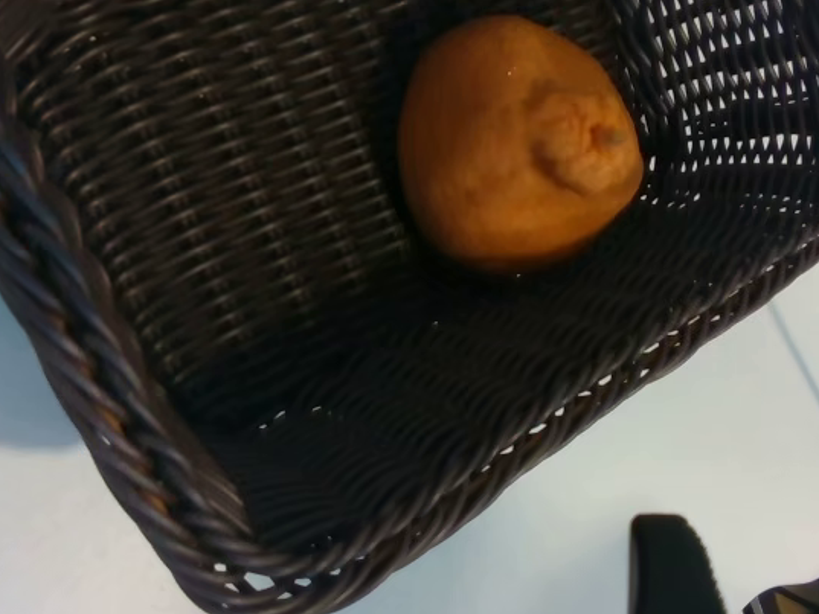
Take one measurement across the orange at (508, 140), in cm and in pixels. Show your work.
Actual size: about 8.7 cm
Edge pixels: (453, 29), (566, 255)
Apparent size = sqrt((566 - 453)^2 + (255 - 29)^2) = 253 px
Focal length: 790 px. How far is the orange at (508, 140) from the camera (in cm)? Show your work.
Depth = focal length * actual size / apparent size = 790 * 8.7 / 253 = 27.2 cm
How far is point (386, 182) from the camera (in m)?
0.270
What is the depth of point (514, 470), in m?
0.209
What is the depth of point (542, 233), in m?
0.269
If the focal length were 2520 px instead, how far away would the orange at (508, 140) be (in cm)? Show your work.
Depth = focal length * actual size / apparent size = 2520 * 8.7 / 253 = 86.7 cm
